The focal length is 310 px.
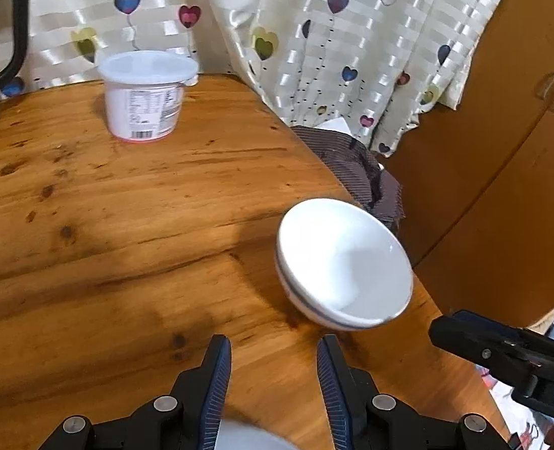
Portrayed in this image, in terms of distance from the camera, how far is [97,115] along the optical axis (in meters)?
0.360

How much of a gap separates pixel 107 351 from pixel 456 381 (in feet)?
1.031

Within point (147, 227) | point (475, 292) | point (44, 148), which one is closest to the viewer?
point (147, 227)

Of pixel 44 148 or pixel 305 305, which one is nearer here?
pixel 305 305

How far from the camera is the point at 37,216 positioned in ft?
0.744

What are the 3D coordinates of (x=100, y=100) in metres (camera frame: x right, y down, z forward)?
(-0.264, -0.199, 0.390)

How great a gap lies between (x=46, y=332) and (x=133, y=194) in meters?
0.157

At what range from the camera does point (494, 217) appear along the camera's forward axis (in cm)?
74.7

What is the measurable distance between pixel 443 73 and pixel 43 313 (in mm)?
974

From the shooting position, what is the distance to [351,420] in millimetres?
67

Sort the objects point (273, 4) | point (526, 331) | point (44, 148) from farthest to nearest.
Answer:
point (273, 4) → point (44, 148) → point (526, 331)

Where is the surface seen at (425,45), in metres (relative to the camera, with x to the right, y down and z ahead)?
(0.392, -0.494, 0.662)

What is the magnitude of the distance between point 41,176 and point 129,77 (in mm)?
139

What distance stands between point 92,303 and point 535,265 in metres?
0.982

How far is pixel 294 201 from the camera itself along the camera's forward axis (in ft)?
1.131

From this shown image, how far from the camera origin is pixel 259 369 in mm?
204

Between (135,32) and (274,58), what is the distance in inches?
11.68

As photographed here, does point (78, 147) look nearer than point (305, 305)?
No

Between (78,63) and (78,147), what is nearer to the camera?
(78,147)

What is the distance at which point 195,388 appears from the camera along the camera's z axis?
0.081 m

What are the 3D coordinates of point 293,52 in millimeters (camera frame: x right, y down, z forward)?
(36, -373, 593)

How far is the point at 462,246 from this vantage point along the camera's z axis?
0.850 meters

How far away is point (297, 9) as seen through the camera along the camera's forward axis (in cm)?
50.1
